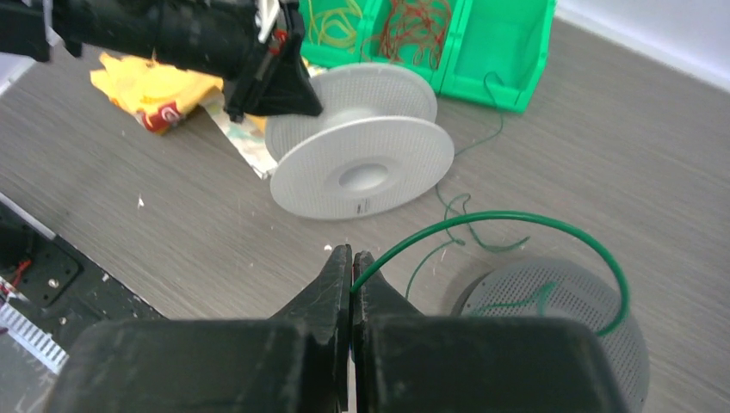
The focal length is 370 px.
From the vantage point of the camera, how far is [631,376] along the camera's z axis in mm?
384

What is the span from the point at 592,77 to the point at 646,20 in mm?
118

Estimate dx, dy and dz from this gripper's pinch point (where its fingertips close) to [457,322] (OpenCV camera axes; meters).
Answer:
(0.012, -0.008, -0.114)

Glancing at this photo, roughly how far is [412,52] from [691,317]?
52.0 cm

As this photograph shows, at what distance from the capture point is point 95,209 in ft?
1.746

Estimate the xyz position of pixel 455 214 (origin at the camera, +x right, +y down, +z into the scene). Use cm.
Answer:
(13.1, 0.5, 51.0)

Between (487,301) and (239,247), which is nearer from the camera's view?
(487,301)

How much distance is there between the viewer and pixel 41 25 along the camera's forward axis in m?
0.209

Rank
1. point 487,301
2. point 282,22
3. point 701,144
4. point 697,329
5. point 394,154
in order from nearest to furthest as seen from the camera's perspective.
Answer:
1. point 282,22
2. point 394,154
3. point 487,301
4. point 697,329
5. point 701,144

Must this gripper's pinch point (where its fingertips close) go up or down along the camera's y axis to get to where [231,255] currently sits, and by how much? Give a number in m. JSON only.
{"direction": "down", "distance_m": 0.042}

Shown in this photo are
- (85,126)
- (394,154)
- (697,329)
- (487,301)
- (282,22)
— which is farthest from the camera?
(85,126)

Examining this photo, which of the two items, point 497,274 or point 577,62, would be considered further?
point 577,62

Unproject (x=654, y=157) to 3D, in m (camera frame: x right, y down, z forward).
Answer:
(0.417, -0.077, 0.522)

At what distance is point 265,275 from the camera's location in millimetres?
496

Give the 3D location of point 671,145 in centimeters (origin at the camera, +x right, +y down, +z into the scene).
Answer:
(44.3, -9.3, 52.5)

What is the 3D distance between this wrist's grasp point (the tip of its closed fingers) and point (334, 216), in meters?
0.323

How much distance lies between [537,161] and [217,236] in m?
0.462

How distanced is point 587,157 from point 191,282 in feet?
1.890

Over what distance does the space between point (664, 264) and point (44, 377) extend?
2.647ft

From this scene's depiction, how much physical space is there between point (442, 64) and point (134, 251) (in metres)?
0.496

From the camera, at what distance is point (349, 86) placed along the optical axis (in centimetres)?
36.7

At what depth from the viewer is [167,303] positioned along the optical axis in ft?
1.607

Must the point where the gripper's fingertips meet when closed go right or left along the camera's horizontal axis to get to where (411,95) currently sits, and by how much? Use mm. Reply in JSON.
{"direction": "right", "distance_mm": 56}

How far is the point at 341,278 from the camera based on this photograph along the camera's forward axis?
106 millimetres

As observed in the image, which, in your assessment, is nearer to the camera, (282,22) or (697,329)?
(282,22)

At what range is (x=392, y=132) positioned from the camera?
34.5cm

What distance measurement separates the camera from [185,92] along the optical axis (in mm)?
495
